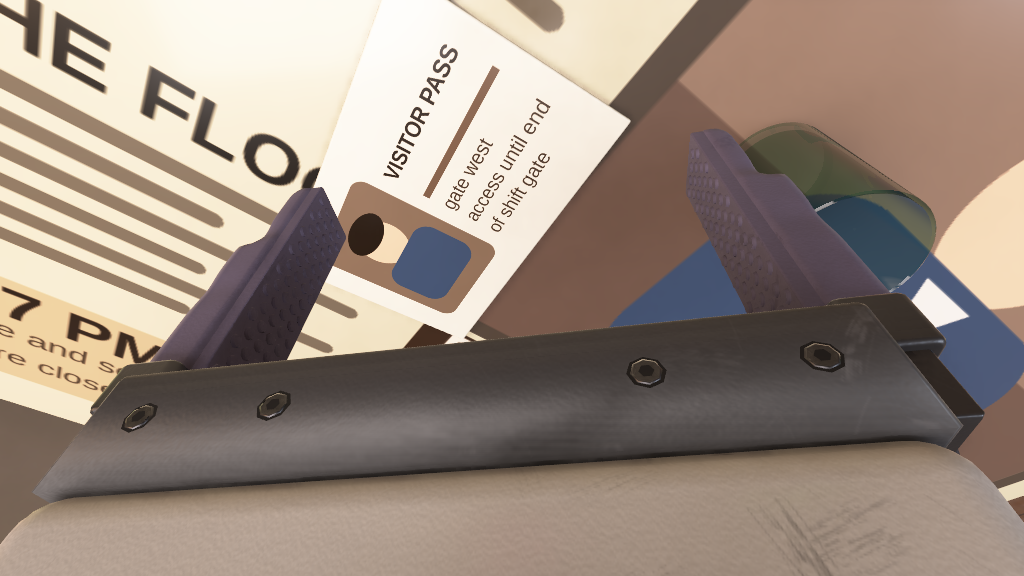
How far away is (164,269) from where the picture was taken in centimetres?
36.8

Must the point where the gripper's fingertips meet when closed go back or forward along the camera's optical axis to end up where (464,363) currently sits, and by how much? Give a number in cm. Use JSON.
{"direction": "back", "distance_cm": 8.3}

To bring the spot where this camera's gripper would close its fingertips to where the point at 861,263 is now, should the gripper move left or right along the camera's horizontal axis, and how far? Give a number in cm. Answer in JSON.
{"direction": "right", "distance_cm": 6.5}

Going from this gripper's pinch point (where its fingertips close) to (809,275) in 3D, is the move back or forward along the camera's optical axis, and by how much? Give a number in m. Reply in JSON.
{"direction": "back", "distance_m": 0.064}

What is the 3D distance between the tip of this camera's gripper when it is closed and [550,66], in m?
0.150

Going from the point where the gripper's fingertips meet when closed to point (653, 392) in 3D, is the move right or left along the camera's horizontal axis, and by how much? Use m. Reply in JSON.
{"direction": "right", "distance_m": 0.020}

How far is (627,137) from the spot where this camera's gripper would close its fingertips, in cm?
17.0

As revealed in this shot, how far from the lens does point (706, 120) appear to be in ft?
0.928

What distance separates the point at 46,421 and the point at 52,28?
73.01 inches

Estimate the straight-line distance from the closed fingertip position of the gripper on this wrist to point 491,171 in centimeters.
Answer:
16.1

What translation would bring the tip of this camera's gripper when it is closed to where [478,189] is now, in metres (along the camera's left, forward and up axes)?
(0.019, 0.164, 0.034)

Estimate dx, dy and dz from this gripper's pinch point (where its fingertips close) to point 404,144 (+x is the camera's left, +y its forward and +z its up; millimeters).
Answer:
(64, 145, 57)

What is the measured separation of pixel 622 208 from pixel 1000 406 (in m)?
0.437

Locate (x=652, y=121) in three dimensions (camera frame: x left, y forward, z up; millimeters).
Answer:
(-83, 284, 99)

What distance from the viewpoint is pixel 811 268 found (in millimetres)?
86

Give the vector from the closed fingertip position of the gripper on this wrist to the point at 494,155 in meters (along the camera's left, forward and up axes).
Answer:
(0.008, 0.148, 0.052)

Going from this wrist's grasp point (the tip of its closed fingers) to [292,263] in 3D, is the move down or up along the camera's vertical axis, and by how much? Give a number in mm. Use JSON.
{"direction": "down", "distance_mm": 24}

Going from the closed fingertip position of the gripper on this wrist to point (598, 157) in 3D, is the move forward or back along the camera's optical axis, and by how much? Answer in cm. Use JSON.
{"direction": "forward", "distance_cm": 14.7}

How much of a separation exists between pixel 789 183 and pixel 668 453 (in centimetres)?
8.3

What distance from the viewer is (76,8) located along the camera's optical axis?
9.98 inches
